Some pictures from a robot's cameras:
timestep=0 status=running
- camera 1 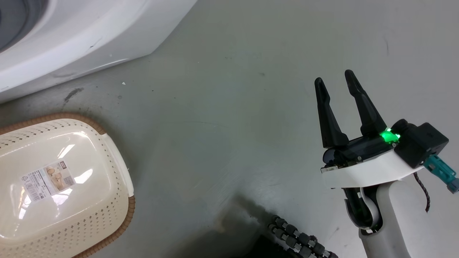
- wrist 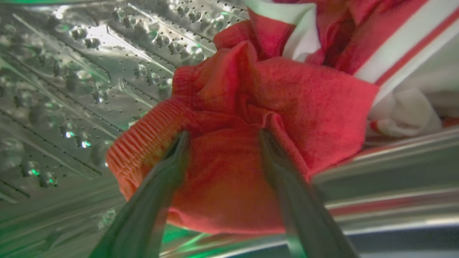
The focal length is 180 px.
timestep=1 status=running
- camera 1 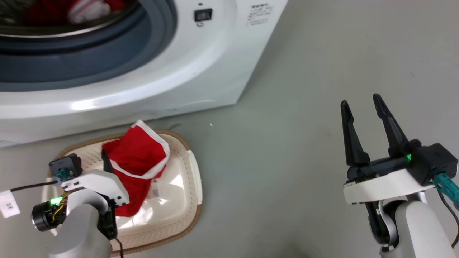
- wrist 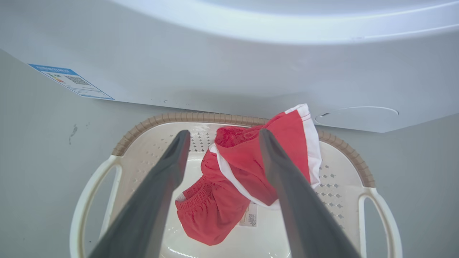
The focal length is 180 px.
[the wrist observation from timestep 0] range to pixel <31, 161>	0.148 m
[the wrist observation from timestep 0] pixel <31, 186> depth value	0.142 m
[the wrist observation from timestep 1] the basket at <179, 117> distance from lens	0.229 m
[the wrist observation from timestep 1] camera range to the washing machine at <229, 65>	0.196 m
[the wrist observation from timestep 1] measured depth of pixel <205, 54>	0.184 m
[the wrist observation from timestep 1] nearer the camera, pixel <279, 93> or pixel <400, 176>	pixel <279, 93>
